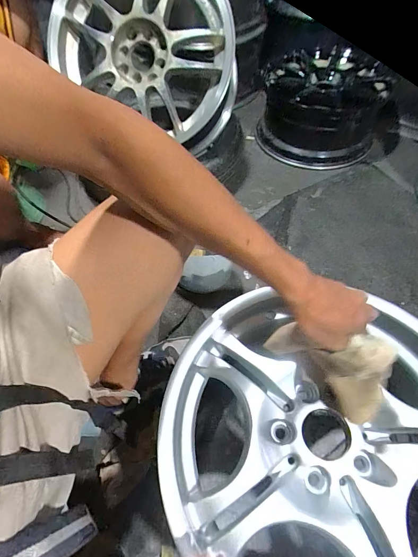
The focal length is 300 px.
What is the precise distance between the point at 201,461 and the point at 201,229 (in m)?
0.485

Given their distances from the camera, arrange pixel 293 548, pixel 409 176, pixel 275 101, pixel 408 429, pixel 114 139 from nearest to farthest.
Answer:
pixel 114 139, pixel 408 429, pixel 293 548, pixel 409 176, pixel 275 101

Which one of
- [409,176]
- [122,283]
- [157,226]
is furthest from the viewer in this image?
[409,176]

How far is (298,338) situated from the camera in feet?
1.316

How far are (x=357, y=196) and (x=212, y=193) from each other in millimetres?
848

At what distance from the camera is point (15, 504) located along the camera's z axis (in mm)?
268

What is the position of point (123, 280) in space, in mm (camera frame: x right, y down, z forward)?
(-102, 2, 359)

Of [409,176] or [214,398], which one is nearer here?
[214,398]

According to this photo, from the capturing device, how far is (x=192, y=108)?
3.945 ft

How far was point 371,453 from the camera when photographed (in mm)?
416

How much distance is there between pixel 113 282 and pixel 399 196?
937 millimetres

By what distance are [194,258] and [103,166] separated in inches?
16.53

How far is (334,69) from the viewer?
3.335 feet

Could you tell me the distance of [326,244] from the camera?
2.845 ft

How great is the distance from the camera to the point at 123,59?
845 mm

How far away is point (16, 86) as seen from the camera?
0.600 ft

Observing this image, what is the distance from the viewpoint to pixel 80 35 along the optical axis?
879 mm

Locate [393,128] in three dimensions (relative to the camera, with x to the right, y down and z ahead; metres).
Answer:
(0.697, -0.567, 1.136)

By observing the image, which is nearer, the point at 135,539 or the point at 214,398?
the point at 135,539

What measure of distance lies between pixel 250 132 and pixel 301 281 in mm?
1269

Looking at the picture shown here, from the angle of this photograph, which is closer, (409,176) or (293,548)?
(293,548)

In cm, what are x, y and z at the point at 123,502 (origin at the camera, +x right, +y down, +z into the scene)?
(-15.2, 39.9, 53.7)

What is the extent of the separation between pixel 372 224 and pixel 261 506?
788 mm
